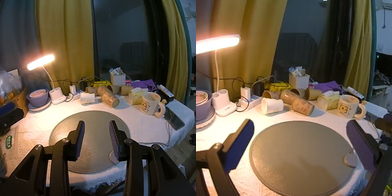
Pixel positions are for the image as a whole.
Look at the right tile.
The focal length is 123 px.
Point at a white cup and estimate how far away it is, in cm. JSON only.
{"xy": [271, 106], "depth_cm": 49.2}
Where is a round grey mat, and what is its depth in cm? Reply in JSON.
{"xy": [300, 158], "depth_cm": 30.0}
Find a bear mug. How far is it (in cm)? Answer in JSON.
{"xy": [349, 106], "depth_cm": 51.2}
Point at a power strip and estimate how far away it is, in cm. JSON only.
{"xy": [251, 102], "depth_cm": 53.8}
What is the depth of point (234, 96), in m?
0.532
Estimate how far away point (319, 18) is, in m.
1.151
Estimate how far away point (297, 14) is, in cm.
91.7
